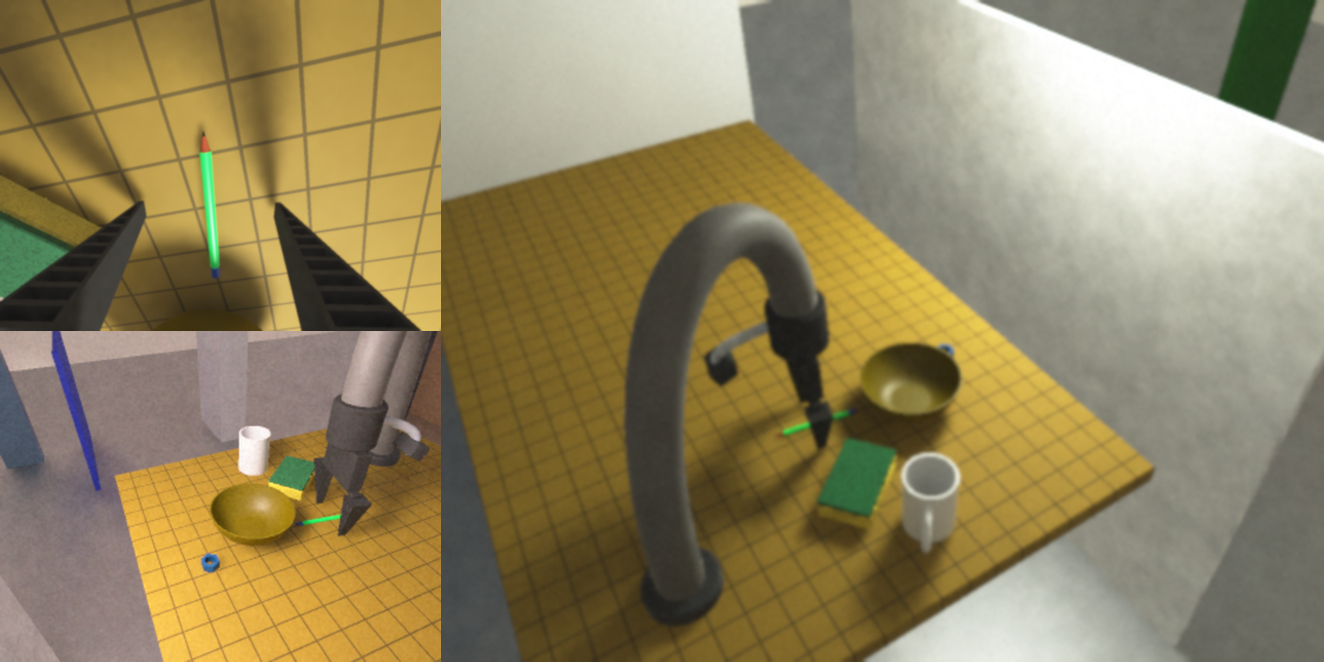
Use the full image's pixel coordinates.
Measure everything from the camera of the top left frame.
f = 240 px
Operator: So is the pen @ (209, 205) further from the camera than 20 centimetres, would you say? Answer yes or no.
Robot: No
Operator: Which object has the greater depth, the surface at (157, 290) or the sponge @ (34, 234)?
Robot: The surface at (157, 290)
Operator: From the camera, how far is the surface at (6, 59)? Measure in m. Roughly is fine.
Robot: 0.12 metres
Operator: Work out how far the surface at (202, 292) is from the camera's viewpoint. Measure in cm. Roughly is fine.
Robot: 20 centimetres
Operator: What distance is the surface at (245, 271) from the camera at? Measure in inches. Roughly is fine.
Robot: 8 inches
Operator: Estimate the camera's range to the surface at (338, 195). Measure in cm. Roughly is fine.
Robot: 16 centimetres
